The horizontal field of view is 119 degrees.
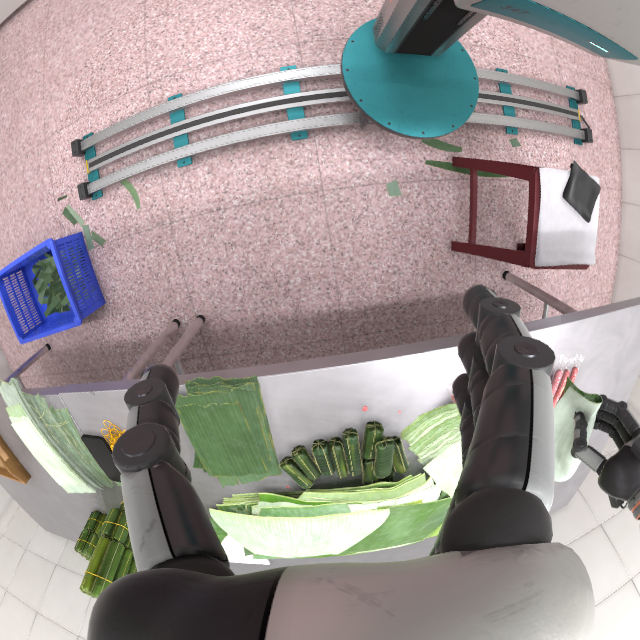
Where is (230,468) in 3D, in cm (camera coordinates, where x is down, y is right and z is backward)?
(29.3, -17.7, -54.1)

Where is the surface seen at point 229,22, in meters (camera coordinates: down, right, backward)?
(-1.126, -0.342, -0.736)

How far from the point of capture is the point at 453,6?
356mm

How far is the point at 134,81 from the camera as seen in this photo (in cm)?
80.1

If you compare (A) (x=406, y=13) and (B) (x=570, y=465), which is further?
(A) (x=406, y=13)

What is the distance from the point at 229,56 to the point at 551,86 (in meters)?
1.346

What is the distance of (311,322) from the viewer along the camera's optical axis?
1253 millimetres

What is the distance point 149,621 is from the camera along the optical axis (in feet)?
0.070

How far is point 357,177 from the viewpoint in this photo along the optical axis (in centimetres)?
102.5

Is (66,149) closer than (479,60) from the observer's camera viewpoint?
No

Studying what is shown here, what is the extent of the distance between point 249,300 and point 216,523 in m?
0.825

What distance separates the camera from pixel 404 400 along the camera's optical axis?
19.45 inches

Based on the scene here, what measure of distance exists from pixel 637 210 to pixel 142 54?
2.439 m

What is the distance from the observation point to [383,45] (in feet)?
1.981

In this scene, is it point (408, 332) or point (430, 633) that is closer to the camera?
point (430, 633)

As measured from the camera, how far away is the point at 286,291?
1196 millimetres

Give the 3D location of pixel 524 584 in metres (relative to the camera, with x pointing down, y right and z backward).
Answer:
(0.029, 0.023, -0.020)

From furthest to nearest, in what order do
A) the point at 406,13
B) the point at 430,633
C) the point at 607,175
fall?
the point at 607,175 > the point at 406,13 > the point at 430,633

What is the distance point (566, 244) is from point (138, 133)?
1535 millimetres

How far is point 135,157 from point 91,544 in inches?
53.85

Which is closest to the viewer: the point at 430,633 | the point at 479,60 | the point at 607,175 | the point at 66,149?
the point at 430,633

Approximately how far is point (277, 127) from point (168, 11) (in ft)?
2.564

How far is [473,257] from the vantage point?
115.6 cm
